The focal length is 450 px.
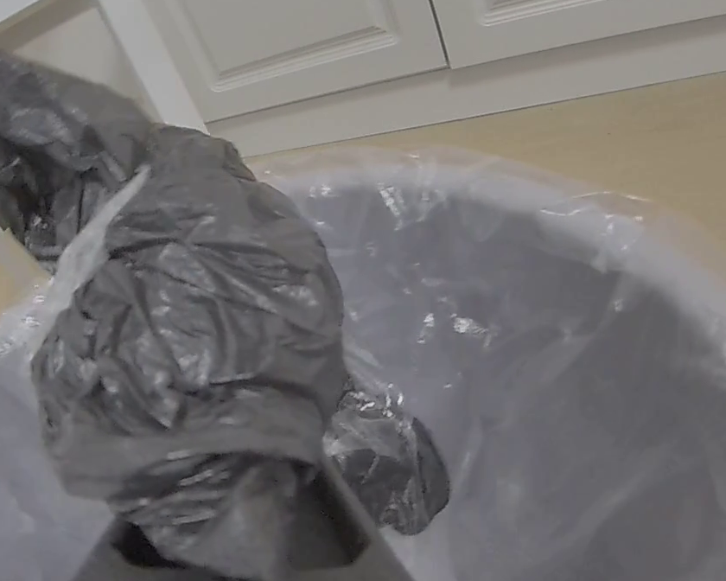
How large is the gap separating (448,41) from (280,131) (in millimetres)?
295

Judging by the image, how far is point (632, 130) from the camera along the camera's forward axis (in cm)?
48.3

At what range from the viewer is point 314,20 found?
0.51 meters

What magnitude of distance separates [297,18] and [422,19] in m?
0.16

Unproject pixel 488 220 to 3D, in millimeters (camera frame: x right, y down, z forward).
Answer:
(33, -17, 120)

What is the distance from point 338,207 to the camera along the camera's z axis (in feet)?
0.46

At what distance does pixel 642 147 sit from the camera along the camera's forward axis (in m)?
0.46

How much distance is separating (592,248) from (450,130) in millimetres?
541

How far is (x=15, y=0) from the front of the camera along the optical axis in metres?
0.17

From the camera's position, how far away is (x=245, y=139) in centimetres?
69.2

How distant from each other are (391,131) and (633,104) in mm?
329

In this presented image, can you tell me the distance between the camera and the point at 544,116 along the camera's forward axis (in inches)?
21.82

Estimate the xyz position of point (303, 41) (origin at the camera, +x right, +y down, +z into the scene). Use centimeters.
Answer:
(-6.7, -32.8, 53.7)

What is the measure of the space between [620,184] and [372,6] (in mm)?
347

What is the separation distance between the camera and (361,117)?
626mm

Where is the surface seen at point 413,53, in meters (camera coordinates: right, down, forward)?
(0.078, -0.294, 0.530)

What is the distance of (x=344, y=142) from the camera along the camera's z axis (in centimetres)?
66.6

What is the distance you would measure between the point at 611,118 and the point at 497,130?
14.2cm
